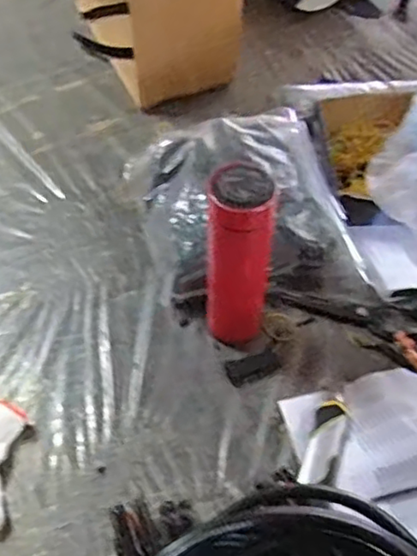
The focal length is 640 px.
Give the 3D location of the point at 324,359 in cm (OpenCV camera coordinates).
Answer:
(13.6, 9.9, 76.6)

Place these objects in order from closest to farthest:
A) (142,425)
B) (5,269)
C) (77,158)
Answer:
(142,425) → (5,269) → (77,158)

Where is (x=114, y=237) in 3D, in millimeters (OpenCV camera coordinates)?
(-127, -53, 865)

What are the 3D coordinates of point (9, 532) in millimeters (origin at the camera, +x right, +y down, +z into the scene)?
(-201, 259, 630)

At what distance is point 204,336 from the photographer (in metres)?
0.78

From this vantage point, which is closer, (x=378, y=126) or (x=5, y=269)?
(x=5, y=269)

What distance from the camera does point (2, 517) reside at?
626mm

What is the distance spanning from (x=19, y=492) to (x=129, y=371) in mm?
178

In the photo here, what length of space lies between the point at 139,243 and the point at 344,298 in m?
0.28

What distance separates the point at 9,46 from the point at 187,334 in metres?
0.67

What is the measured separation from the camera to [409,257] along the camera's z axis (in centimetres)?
83.7

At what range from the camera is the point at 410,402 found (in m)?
0.72

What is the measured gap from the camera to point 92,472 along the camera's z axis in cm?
66.8

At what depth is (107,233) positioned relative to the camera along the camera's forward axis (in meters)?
0.87

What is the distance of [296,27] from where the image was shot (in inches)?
45.31

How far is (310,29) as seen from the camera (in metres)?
1.15

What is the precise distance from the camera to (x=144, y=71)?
954mm

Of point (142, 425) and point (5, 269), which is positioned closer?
point (142, 425)

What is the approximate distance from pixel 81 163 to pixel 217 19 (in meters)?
0.28

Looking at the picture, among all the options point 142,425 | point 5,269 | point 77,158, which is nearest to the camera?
point 142,425

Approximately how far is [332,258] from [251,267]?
0.16 m

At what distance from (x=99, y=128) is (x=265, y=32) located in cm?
37.7
